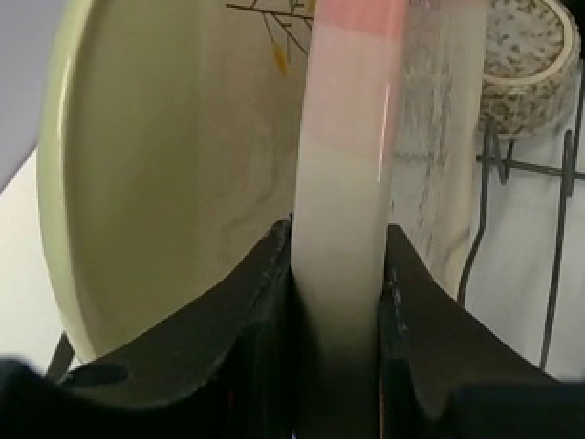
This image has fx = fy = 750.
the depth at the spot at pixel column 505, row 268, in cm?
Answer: 34.8 cm
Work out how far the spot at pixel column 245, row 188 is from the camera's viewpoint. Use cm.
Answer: 25.7 cm
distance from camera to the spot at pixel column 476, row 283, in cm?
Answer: 34.7 cm
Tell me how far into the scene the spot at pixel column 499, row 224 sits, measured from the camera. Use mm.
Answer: 357 mm
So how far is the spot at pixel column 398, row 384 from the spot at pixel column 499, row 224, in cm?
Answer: 29.8 cm
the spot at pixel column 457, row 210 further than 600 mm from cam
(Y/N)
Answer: N
